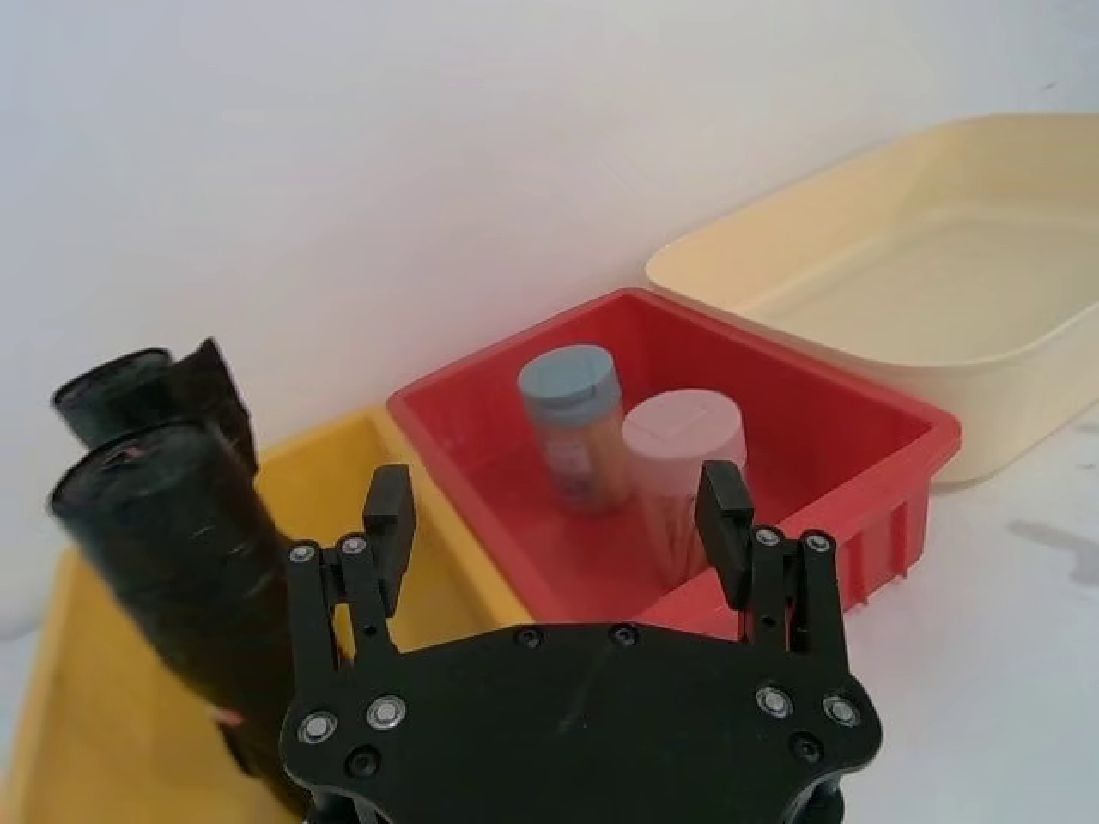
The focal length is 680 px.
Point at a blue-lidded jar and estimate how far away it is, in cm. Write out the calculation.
Location: (570, 387)
Opposite edges: (558, 348), (608, 509)
Size in the image = sqrt((608 - 558)**2 + (509 - 348)**2) = 169 px
Physical size ~ 8.9 cm
Depth = focal length * physical size / size in the image = 680 * 8.9 / 169 = 35.8 cm
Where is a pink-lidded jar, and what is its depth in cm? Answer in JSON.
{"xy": [684, 428], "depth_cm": 27.8}
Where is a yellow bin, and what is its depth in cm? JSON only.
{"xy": [115, 745], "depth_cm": 28.0}
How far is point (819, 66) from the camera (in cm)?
51.3
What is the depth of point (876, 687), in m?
0.253
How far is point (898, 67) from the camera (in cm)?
54.8
